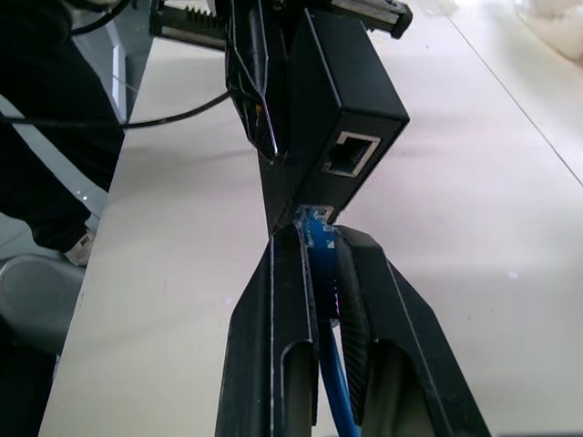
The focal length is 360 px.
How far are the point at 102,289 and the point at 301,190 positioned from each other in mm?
180

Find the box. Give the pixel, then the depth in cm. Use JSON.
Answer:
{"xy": [341, 109], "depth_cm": 7.8}

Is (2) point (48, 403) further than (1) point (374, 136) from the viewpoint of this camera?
Yes

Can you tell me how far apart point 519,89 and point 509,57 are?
63 mm

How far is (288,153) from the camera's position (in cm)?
10.4

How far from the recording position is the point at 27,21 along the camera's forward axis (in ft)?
0.725

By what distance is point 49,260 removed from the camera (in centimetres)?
35.6

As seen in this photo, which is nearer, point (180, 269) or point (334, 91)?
point (334, 91)

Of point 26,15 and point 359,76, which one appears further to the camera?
point 26,15

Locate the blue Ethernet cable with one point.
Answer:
(320, 239)

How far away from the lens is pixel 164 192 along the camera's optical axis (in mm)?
266

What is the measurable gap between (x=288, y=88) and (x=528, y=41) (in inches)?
18.28

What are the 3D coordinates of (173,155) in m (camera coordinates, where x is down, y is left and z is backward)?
(-0.050, 0.090, -0.286)

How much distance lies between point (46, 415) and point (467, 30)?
21.65 inches

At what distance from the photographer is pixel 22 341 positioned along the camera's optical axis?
31.7 centimetres

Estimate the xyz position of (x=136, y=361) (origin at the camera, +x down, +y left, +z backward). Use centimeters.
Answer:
(7.8, 8.2, -19.4)

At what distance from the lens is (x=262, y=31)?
106 mm

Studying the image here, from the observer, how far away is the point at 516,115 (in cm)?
34.2

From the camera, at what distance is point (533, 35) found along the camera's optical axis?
0.430 m
